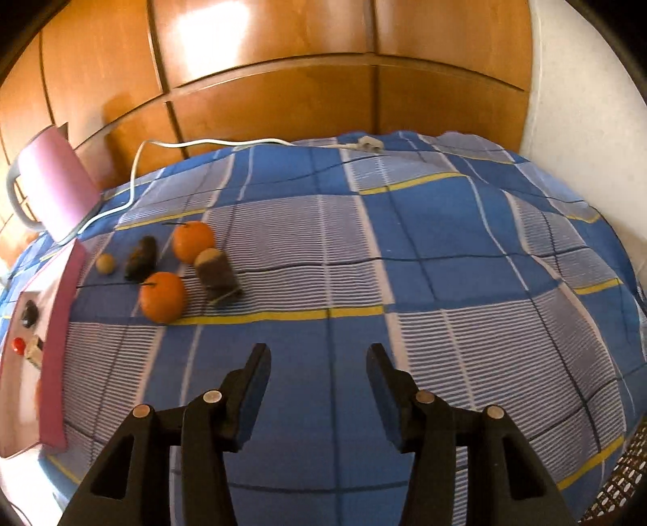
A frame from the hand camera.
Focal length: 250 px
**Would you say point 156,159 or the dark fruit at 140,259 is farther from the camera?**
Point 156,159.

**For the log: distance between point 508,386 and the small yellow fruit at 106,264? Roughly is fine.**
38 cm.

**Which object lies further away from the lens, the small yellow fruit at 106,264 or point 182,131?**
Point 182,131.

